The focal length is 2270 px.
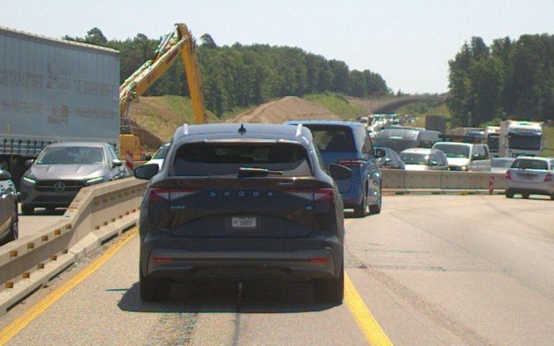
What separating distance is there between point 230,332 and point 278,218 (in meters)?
1.85

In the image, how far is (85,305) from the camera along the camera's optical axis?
19719mm

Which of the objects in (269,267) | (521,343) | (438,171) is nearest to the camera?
(521,343)

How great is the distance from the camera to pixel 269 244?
1867cm

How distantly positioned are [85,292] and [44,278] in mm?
595

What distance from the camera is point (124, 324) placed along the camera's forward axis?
18.0 meters

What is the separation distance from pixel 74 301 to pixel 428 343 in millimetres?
4910

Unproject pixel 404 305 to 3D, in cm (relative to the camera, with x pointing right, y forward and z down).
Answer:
(113, 2012, 116)

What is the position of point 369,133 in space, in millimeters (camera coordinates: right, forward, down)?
(1766, 43532, -748)

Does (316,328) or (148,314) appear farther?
(148,314)

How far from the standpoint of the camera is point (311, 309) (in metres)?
19.4

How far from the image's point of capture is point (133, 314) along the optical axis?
61.8 feet

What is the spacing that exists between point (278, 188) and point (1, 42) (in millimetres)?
31539

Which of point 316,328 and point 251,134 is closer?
point 316,328

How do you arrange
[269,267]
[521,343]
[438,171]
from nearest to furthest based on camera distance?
1. [521,343]
2. [269,267]
3. [438,171]

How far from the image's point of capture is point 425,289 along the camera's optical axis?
22409mm

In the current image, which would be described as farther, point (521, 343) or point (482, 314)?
point (482, 314)

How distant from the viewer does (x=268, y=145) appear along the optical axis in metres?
18.9

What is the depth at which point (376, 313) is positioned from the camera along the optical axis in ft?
63.0

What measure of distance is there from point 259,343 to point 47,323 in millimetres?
2455

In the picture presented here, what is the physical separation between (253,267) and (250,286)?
312 millimetres

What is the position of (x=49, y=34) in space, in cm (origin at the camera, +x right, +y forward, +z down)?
(-540, 5379, -327)

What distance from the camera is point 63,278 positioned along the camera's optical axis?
73.2 feet
